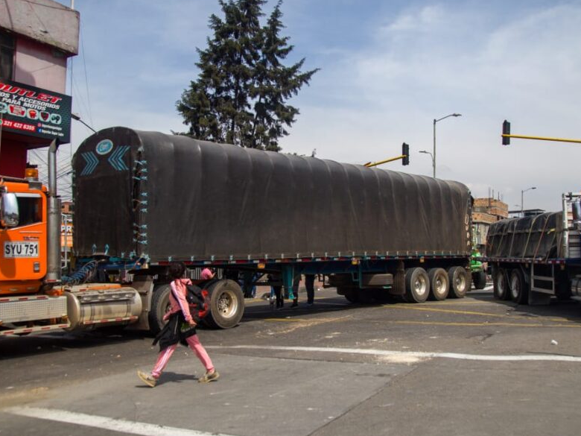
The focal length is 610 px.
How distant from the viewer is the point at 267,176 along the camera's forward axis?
14.4 metres

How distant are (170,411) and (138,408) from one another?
391 mm

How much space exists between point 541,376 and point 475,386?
107cm

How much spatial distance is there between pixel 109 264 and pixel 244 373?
5003mm

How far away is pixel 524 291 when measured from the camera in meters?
17.9

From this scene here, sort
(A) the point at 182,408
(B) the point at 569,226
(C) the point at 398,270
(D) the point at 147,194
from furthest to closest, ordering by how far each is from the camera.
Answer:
(C) the point at 398,270
(B) the point at 569,226
(D) the point at 147,194
(A) the point at 182,408

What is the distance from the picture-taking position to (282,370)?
843 cm

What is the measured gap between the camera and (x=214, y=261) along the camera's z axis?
42.9 feet

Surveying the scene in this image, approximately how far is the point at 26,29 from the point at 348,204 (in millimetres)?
12262

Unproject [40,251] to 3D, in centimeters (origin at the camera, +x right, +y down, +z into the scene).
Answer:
(-415, 56, 1039)

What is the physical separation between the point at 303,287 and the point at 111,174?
53.7ft

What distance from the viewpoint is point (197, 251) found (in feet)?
41.8

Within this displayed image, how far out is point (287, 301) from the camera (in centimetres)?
2025

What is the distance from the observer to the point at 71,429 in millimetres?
5887

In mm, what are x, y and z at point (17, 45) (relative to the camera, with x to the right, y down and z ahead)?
(-8810, -5588, 20251)

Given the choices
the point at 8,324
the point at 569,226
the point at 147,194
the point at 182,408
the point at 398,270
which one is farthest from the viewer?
the point at 398,270

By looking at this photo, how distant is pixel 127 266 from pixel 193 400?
5507mm

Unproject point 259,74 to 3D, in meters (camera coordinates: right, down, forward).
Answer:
(-1.83, -8.55, 36.77)

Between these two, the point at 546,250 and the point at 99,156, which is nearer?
the point at 99,156

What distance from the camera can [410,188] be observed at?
61.3 feet

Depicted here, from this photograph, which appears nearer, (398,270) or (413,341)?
(413,341)

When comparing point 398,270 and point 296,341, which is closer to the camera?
point 296,341

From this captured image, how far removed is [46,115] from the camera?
795 inches
